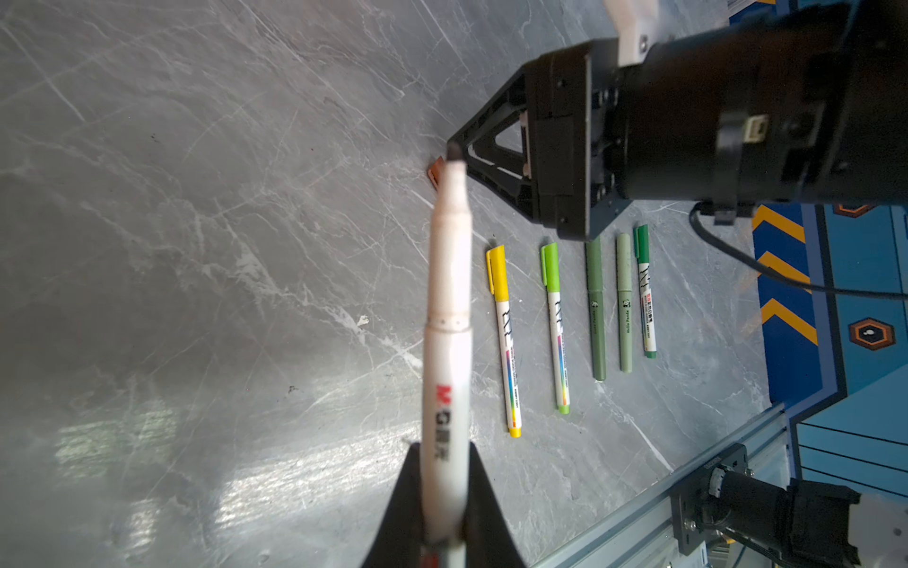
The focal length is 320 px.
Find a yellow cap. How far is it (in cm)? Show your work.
Position in the image: (496, 265)
Endpoints: (494, 248), (500, 301)
Apparent size = √((500 - 494)² + (301 - 248)²) = 53 px
Real size ≈ 4.0 cm
Depth = focal length × real size / apparent size = 320 × 4.0 / 53 = 24.2 cm
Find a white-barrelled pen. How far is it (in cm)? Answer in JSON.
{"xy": [446, 348], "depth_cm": 6.2}
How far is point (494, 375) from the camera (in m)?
0.252
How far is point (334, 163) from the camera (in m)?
0.200
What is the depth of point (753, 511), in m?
0.359
